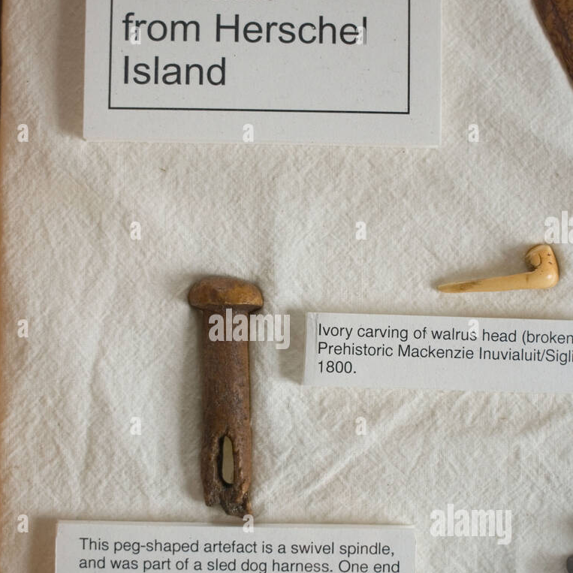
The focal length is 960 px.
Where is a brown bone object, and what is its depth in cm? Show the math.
Location: (225, 393)
Edge pixels: (224, 278), (230, 514)
Size in pixels = √((230 - 224)² + (514 - 278)²) = 236 px
Physical size ≈ 6.4 cm
Depth = focal length × physical size / size in pixels = 960 × 6.4 / 236 = 26.0 cm
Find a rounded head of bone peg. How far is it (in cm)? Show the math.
Location: (224, 294)
Edge pixels: (188, 294), (262, 297)
Size in pixels = √((262 - 188)² + (297 - 294)²) = 74 px
Physical size ≈ 2.0 cm
Depth = focal length × physical size / size in pixels = 960 × 2.0 / 74 = 25.9 cm
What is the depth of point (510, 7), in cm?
26.5
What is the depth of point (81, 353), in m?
0.264
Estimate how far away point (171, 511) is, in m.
0.263
